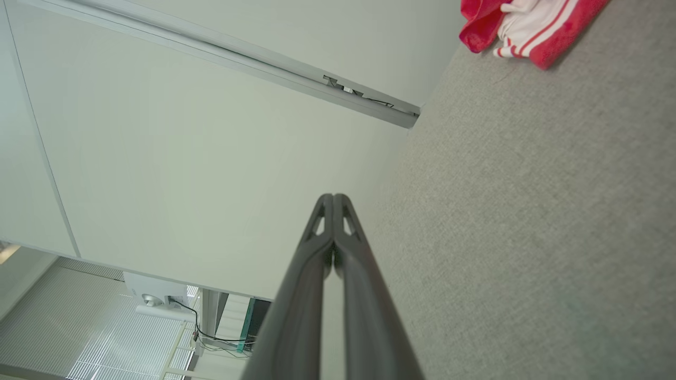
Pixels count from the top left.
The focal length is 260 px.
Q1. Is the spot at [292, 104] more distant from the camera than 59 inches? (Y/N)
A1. N

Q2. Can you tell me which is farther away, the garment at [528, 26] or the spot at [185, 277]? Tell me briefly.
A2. The spot at [185, 277] is deeper.

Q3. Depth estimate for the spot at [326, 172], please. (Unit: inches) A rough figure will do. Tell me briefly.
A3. It's 31 inches away.

